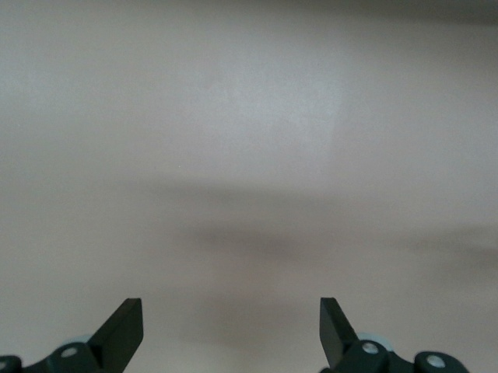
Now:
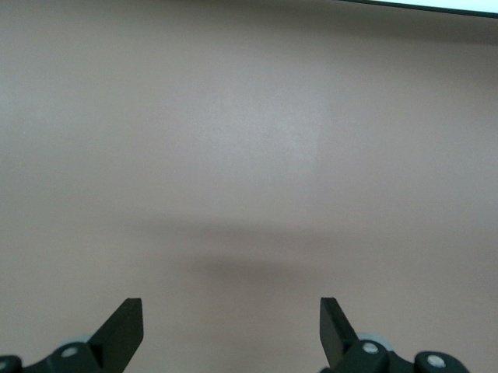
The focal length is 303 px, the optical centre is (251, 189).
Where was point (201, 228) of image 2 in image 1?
[209, 226]
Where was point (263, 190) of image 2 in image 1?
[273, 188]
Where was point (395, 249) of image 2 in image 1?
[409, 248]
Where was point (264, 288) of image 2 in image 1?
[273, 287]
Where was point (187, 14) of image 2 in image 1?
out of view
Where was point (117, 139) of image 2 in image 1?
[118, 134]
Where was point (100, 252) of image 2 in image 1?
[106, 251]
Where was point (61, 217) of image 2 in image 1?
[64, 216]
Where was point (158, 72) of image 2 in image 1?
[160, 61]
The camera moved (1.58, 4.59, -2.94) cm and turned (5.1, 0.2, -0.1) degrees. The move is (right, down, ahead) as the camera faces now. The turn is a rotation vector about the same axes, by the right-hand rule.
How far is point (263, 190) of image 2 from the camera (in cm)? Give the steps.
Same point in image 1: (273, 188)
Lens distortion: small
Corrected for the turn = (273, 188) rotated by (-5.1, -0.2, 0.1) degrees = (272, 215)
Shift in y = 215 - 190 = 25 px
Pixels from centre = 215 - 189 = 26 px
Depth = (focal length * move down - pixels from centre * move ahead) / shift = (303 * 4.59 - 26 * (-2.94)) / 25 = (1390.77 - (-76.44)) / 25 = 1467.21 / 25 = 58.7 cm
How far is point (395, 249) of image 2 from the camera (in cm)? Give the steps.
Same point in image 1: (409, 248)
Lens distortion: small
Corrected for the turn = (409, 248) rotated by (-5.1, -0.2, 0.1) degrees = (411, 277)
Shift in y = 277 - 249 = 28 px
Pixels from centre = 277 - 189 = 88 px
Depth = (focal length * move down - pixels from centre * move ahead) / shift = (303 * 4.59 - 88 * (-2.94)) / 28 = (1390.77 - (-258.72)) / 28 = 1649.49 / 28 = 58.9 cm
